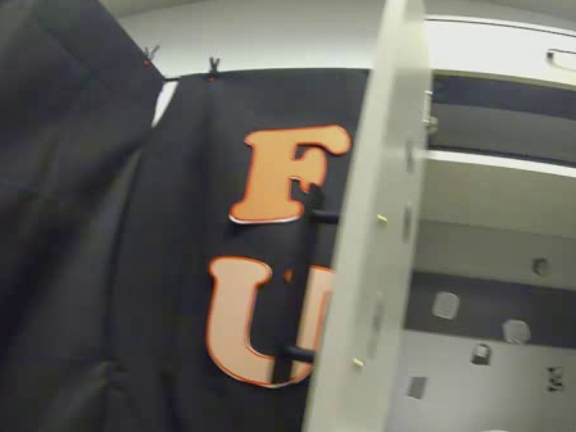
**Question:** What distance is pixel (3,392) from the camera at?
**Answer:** About 23.5 inches.

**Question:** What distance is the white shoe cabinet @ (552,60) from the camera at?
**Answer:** About 19.3 inches.

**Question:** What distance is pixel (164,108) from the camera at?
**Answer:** About 48.3 inches.

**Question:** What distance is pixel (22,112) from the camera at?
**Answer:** About 27.3 inches.

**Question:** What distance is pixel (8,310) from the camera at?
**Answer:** About 25.9 inches.

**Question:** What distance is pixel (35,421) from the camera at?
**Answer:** About 25.6 inches.

